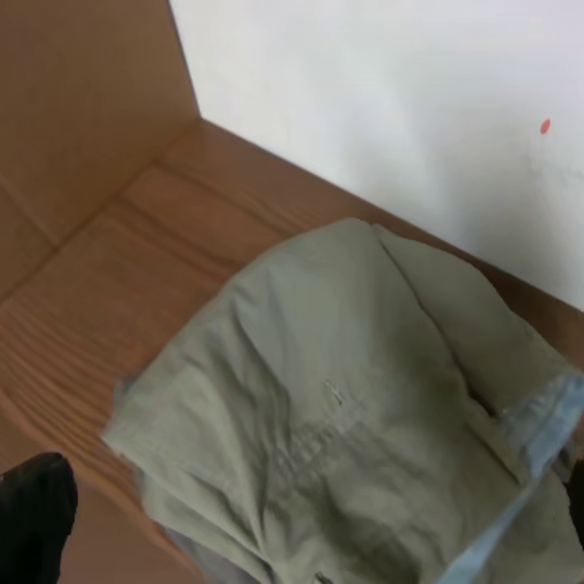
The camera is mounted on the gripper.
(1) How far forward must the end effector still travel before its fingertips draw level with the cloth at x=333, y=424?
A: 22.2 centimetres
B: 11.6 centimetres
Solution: A
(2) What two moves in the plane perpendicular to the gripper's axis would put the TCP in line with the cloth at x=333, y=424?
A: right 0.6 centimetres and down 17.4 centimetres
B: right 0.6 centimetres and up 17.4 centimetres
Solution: A
